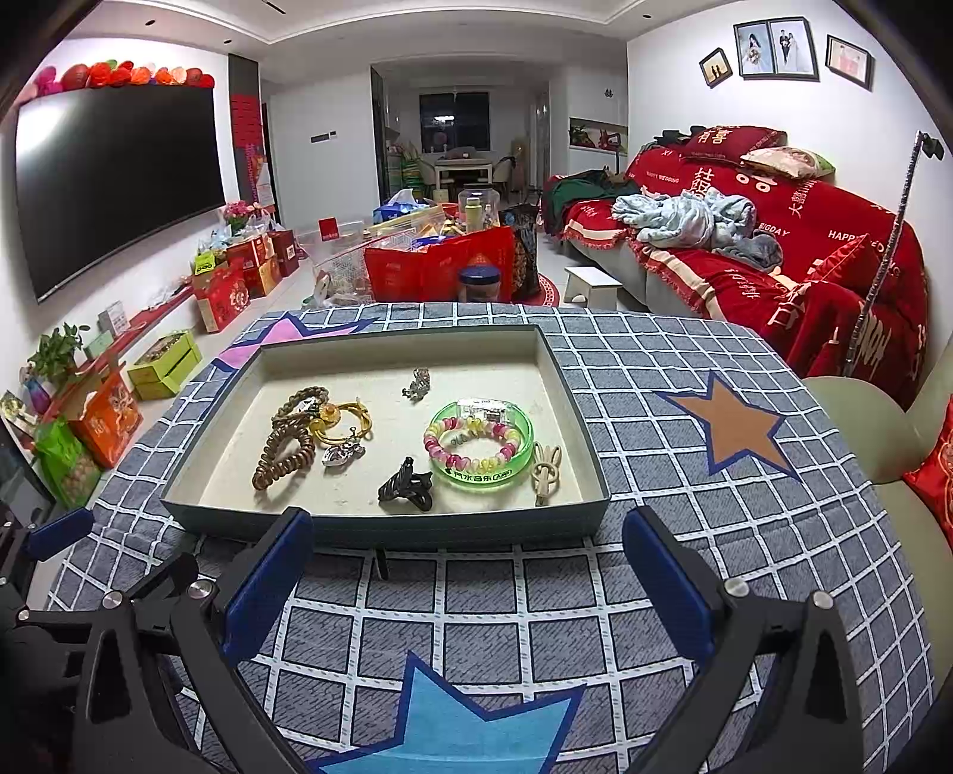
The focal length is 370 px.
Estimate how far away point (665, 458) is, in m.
0.249
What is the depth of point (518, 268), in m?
0.912
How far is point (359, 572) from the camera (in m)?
0.190
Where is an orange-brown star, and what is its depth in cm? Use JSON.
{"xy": [739, 428], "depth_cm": 26.7}
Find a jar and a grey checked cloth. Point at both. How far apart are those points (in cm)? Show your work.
Jar: pixel (477, 280), depth ≈ 73.2 cm
Grey checked cloth: pixel (524, 621), depth ≈ 16.4 cm
Gap across the image ≈ 37.4 cm
Depth gap = 73.2 − 16.4 = 56.8 cm
Distance = √(gap across the image² + depth gap²) = √(37.4² + 56.8²) = 68.0 cm
